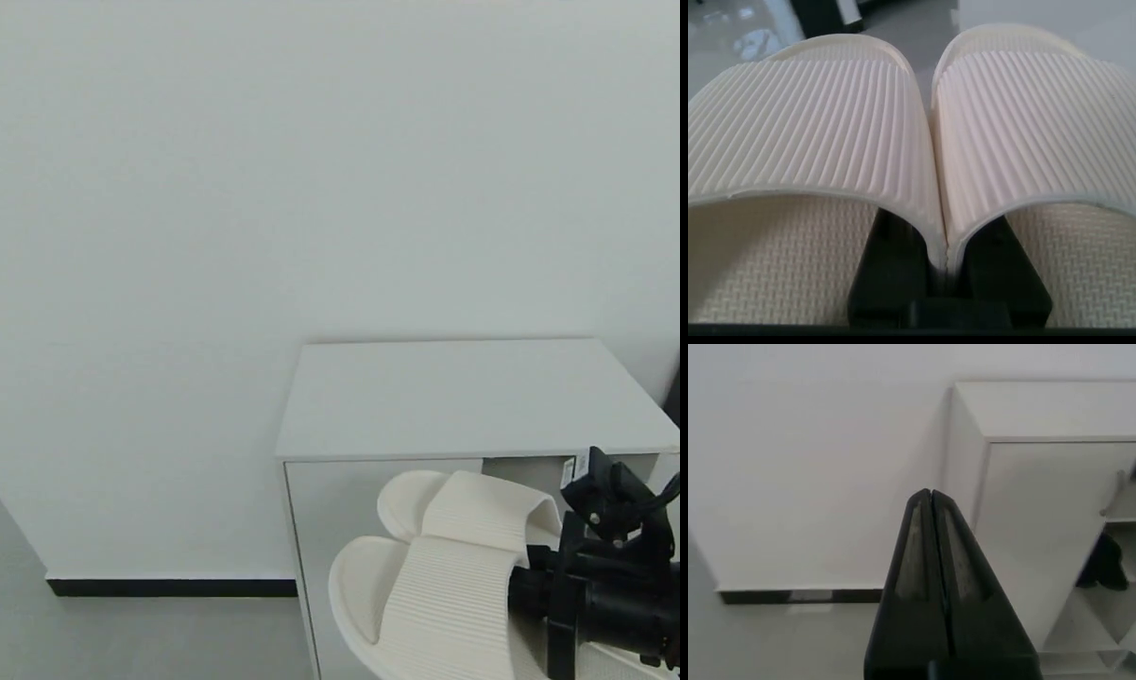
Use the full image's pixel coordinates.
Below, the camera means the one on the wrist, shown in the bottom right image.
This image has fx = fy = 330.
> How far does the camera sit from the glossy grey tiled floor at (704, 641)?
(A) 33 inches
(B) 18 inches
(A) 33 inches
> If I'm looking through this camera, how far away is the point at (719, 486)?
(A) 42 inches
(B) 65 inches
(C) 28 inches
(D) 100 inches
(C) 28 inches
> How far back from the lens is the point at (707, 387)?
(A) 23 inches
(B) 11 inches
(A) 23 inches
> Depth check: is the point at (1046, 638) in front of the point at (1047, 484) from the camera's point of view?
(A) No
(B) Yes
(A) No
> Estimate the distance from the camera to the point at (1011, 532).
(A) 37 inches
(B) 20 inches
(B) 20 inches
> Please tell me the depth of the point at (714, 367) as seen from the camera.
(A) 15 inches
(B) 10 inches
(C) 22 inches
(C) 22 inches
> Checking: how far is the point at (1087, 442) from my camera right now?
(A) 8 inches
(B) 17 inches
(B) 17 inches
